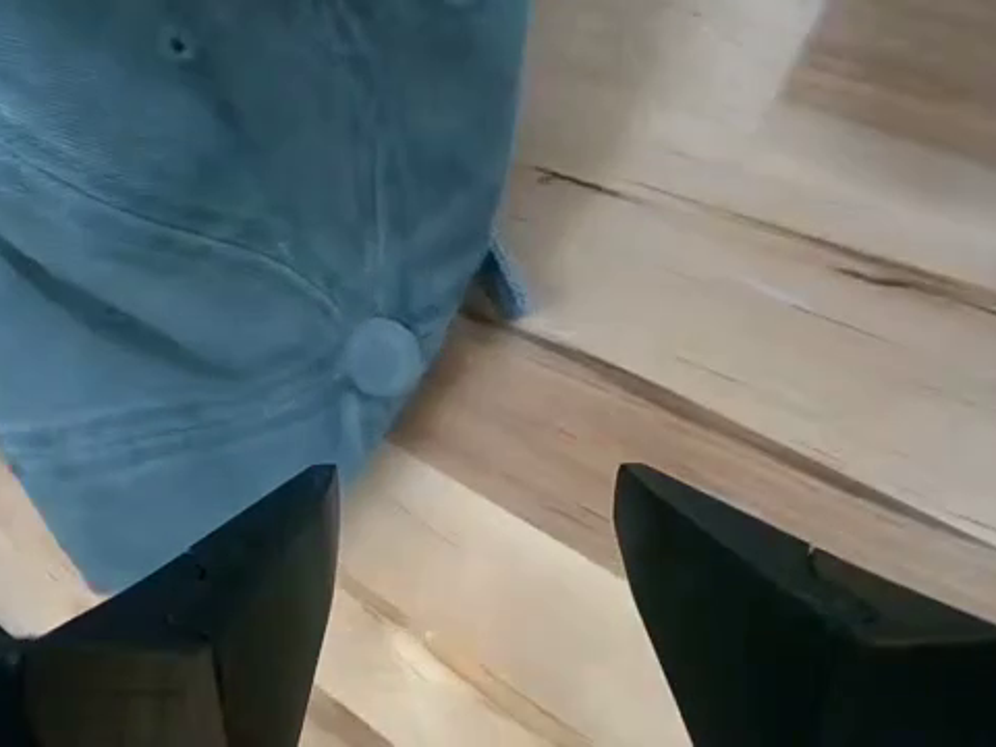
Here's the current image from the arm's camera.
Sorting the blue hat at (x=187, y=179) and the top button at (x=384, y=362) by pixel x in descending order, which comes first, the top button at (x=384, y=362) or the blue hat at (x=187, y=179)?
The top button.

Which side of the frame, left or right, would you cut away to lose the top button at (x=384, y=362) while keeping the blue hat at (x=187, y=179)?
Right.

